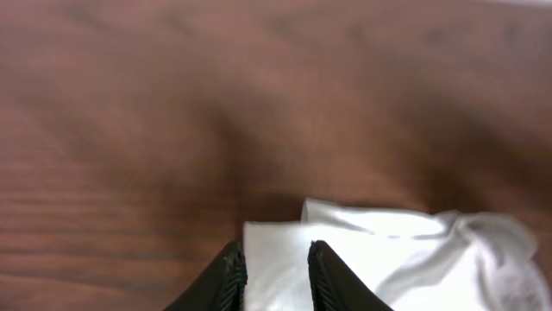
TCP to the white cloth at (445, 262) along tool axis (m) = 0.078
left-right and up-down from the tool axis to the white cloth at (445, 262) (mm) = right by 123, then down by 87
